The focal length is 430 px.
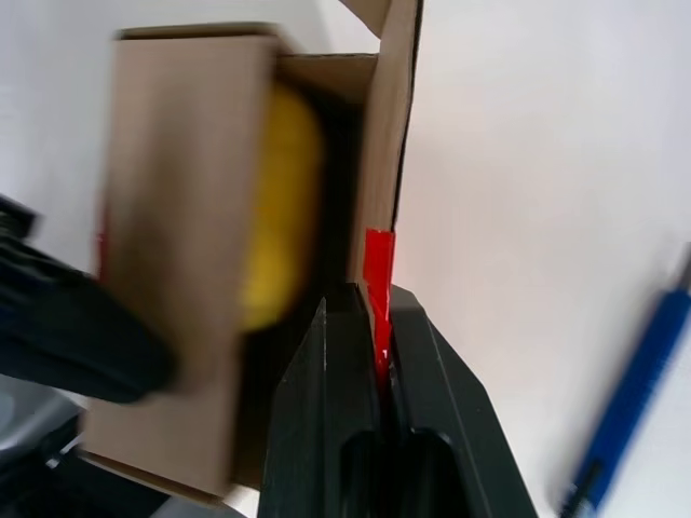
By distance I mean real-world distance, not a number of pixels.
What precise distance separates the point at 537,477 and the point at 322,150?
17.8cm

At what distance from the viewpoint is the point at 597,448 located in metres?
0.185

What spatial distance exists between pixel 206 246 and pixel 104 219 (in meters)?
0.036

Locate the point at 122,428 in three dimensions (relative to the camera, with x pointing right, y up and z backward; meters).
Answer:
(-0.069, -0.056, -0.134)

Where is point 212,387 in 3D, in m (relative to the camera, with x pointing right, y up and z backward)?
(-0.036, -0.037, -0.120)

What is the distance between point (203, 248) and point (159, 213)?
1.7 centimetres

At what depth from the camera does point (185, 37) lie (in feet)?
0.403

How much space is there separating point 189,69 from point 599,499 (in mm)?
227

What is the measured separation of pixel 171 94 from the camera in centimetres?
12.3

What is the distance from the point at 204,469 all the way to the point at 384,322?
3.77 inches

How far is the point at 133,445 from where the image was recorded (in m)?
0.134

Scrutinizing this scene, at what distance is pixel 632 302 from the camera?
0.187 m

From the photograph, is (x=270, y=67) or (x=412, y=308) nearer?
(x=412, y=308)

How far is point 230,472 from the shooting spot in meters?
0.127

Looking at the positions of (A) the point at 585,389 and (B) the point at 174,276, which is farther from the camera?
(A) the point at 585,389

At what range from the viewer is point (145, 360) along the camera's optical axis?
0.379 ft

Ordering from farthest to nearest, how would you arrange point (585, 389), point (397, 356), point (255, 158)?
point (585, 389), point (255, 158), point (397, 356)

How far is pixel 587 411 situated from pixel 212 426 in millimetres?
165

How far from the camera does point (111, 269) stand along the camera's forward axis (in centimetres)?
12.5

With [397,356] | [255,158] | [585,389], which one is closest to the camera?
[397,356]

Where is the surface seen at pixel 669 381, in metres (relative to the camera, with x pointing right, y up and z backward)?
(0.146, -0.055, -0.184)

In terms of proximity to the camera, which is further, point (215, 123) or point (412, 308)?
point (215, 123)

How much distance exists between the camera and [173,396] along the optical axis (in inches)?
5.00
